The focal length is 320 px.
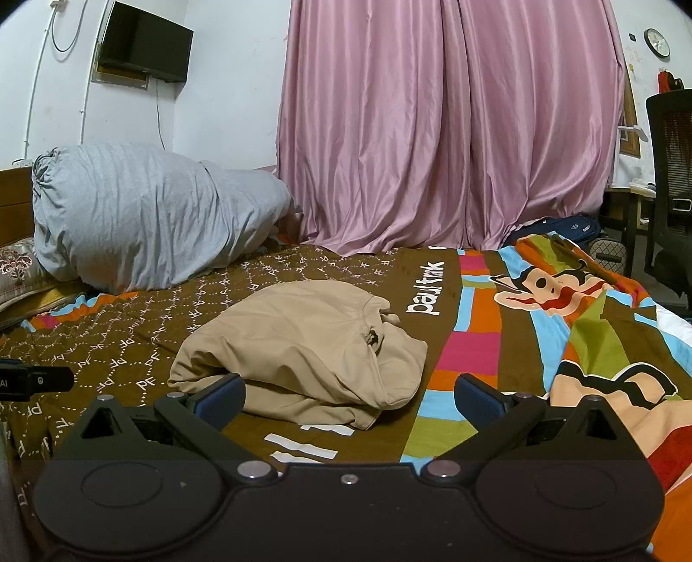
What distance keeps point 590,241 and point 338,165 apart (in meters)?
1.081

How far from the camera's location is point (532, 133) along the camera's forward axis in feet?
3.635

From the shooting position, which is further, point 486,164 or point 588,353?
point 486,164

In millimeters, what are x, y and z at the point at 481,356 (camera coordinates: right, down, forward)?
(191, 85, 437)

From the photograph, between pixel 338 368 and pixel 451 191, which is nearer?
pixel 338 368

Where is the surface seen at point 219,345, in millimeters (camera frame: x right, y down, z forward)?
(-142, 52, 330)

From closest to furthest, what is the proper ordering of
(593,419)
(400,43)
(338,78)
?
1. (593,419)
2. (400,43)
3. (338,78)

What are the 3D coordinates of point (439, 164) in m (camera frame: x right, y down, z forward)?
(0.370, -0.555, 1.224)

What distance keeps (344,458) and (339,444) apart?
0.070ft

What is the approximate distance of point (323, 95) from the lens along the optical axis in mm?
1242

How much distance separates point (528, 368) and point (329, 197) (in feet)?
3.791

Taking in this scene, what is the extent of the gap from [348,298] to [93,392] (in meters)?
0.417

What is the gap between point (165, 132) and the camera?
5.034 ft

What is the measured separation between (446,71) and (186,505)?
1516mm

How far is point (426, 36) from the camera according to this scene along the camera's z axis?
102.2 cm

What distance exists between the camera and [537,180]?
3.873 feet

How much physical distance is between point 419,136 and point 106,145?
3.834 feet

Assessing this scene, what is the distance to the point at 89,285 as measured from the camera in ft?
2.427

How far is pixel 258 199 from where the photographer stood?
3.576 ft

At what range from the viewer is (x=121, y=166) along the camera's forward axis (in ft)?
2.434

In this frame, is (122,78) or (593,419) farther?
(122,78)

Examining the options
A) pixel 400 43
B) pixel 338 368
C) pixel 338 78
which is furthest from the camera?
pixel 338 78

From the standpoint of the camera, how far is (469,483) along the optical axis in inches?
2.04
